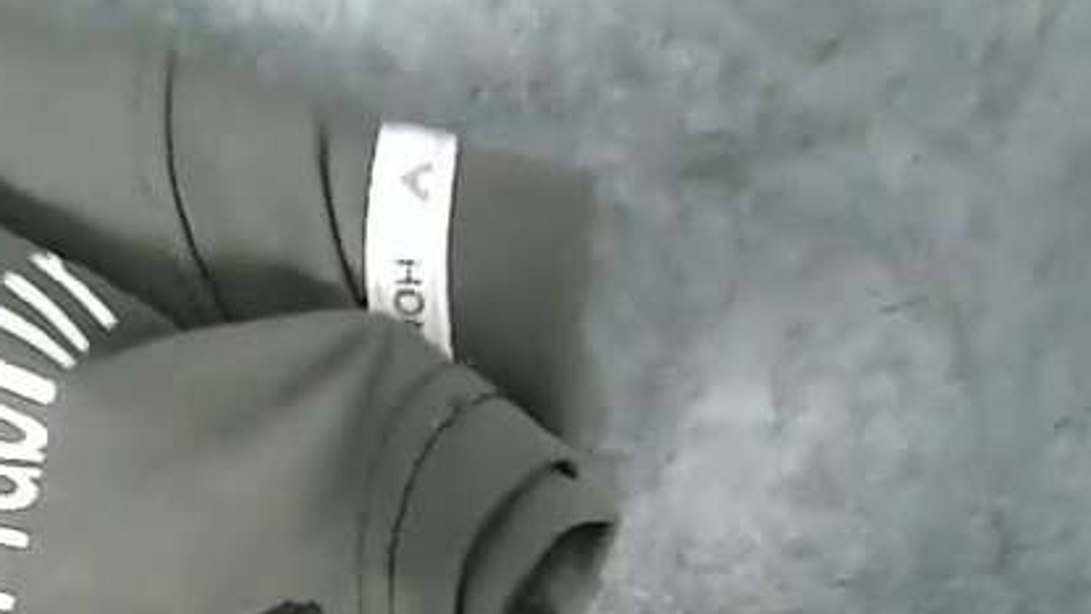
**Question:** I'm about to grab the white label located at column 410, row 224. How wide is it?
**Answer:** around 11 millimeters

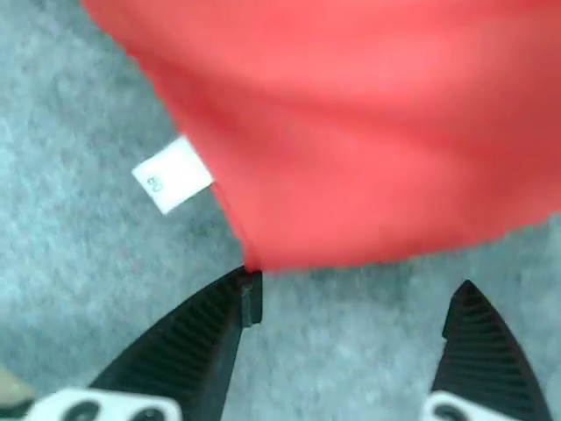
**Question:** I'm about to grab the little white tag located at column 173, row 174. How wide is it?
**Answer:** around 22 millimeters

